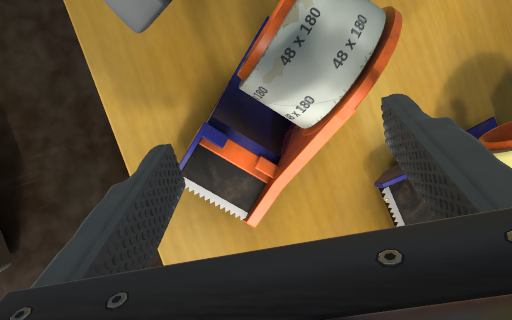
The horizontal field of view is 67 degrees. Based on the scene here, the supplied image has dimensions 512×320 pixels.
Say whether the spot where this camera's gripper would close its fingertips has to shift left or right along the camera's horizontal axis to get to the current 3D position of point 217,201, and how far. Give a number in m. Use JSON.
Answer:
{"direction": "left", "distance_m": 0.036}

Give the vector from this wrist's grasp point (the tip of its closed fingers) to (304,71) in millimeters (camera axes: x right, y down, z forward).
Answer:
(15, -38, 18)

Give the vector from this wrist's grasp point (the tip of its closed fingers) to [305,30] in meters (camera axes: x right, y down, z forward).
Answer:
(0.015, -0.057, 0.010)

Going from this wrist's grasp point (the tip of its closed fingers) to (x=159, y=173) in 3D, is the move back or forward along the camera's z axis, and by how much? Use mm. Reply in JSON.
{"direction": "back", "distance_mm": 18}

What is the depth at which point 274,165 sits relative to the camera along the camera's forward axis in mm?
256

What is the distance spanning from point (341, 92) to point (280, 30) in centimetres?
4.5

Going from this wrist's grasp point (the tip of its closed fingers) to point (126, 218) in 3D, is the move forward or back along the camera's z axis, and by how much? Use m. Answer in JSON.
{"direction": "back", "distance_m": 0.053}

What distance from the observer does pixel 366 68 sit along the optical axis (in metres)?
0.203

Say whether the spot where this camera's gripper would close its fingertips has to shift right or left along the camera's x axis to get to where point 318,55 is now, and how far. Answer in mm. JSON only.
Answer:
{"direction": "right", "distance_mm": 22}

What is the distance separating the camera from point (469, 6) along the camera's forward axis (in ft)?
1.167

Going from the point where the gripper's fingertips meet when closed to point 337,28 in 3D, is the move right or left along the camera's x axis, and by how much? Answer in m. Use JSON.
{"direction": "right", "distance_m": 0.031}

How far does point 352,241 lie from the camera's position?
0.072 metres

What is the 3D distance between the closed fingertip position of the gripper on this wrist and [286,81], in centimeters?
4.2

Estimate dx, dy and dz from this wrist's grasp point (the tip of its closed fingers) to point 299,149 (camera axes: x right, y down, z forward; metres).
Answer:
(0.016, 0.001, 0.051)

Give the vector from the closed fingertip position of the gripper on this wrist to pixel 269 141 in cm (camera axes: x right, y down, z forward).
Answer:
(-0.1, -0.5, 9.0)

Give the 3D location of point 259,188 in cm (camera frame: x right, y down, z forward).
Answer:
(0.2, 1.9, 26.2)

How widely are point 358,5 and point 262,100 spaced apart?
7.3 cm

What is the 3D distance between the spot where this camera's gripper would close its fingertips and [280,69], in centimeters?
4.4

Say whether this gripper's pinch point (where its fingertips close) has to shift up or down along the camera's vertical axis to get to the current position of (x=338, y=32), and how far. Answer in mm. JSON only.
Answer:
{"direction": "up", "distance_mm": 57}

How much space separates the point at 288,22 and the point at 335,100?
0.156 feet
